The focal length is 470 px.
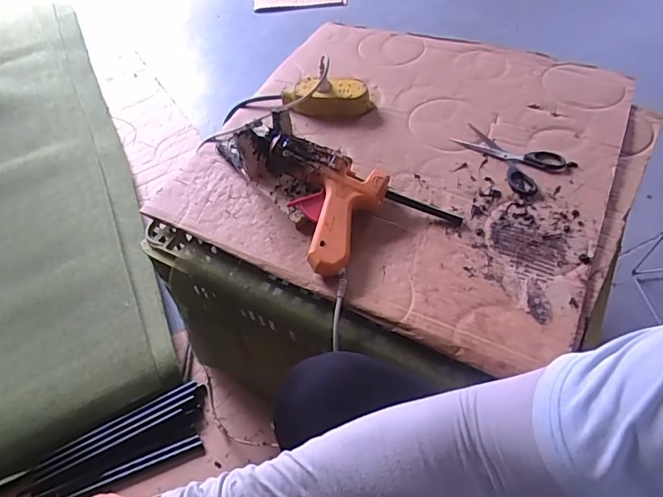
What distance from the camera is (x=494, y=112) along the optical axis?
71.6cm

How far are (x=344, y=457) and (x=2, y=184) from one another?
1.141 metres

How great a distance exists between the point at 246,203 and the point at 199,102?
81.8 cm

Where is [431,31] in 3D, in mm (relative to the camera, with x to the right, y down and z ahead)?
(386, -837, 1834)

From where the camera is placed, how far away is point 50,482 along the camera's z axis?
746 mm

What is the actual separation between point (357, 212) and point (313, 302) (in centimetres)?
12.7

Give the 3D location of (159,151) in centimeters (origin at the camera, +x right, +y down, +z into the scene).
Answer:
(-44.3, -24.9, 121.2)

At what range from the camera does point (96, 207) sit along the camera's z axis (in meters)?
1.036

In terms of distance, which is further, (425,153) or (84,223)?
(84,223)

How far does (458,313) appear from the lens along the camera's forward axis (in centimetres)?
52.7

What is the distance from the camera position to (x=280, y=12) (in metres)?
1.475

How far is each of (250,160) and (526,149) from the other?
0.383 m

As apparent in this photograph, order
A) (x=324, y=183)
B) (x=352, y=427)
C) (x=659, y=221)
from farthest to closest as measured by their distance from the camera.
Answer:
(x=659, y=221), (x=324, y=183), (x=352, y=427)

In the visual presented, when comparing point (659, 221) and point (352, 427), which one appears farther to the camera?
point (659, 221)

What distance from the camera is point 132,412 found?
791mm

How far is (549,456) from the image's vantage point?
0.884ft

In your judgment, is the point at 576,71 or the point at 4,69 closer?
the point at 576,71

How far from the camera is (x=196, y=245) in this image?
63.0 cm

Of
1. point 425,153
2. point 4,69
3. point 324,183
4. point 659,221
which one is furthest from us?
point 4,69

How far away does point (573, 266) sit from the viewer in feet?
1.810

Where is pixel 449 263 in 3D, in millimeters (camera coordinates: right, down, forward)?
(140, 17, 565)

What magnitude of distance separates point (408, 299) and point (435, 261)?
64mm

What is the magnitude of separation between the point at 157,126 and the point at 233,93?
0.247 meters
